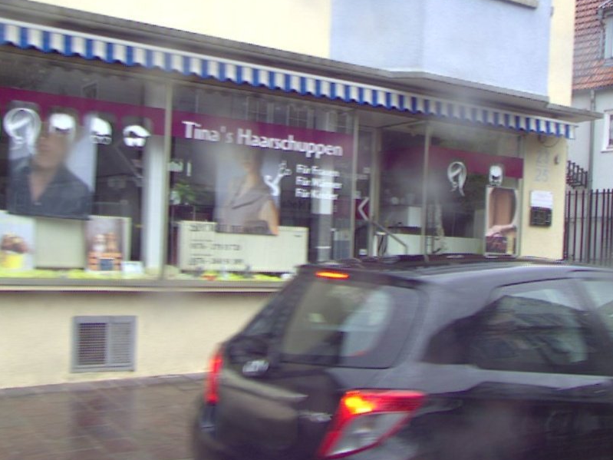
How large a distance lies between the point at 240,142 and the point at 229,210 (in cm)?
74

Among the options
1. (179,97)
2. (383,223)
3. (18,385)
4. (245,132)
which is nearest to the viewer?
(18,385)

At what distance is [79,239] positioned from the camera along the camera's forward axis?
24.0 ft

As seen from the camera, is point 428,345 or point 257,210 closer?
point 428,345

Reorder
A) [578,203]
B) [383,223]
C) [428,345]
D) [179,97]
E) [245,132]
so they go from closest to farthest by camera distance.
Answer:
1. [428,345]
2. [245,132]
3. [179,97]
4. [383,223]
5. [578,203]

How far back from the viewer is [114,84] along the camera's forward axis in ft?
27.2

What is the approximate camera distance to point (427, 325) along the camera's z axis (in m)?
3.10

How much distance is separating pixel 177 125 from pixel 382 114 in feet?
10.1

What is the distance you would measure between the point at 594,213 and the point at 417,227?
13.5 meters

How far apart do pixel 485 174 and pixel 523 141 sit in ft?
3.88

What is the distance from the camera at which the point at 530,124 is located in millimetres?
10288

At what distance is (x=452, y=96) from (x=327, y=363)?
6.96 metres

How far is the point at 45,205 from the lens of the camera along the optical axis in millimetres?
7027

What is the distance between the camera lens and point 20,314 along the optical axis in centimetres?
691

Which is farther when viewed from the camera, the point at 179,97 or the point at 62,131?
the point at 179,97

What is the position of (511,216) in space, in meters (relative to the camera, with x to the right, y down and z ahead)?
(2.79, -0.17, 10.64)

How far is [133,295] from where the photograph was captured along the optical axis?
7571mm

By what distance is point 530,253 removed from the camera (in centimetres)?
1105

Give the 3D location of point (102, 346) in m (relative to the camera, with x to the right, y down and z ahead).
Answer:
(-2.05, 1.12, 7.39)

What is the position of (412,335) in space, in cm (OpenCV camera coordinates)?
(41, 41, 302)

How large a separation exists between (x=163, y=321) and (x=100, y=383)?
0.92 metres

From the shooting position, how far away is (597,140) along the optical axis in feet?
70.7

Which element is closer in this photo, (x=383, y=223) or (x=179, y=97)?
(x=179, y=97)
